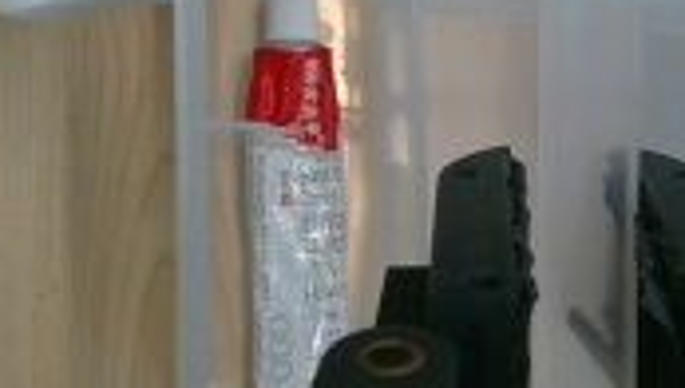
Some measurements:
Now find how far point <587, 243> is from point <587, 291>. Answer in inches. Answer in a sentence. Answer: In the real scene, point <587, 291> and point <587, 243> are separated by 0.2 in, point to point.
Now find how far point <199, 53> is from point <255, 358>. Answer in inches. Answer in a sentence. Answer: In the real scene, point <255, 358> and point <199, 53> are separated by 4.6 in, point to point.
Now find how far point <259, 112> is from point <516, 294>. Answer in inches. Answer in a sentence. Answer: In the real scene, point <516, 294> and point <259, 112> are separated by 7.5 in, point to point.
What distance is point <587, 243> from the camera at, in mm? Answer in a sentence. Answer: In this image, the depth of point <587, 243> is roughly 91 mm.
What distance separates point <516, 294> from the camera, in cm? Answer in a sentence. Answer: From the lens, point <516, 294> is about 7.6 cm away.
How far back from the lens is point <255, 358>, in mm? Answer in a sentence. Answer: The camera sees point <255, 358> at a depth of 263 mm.
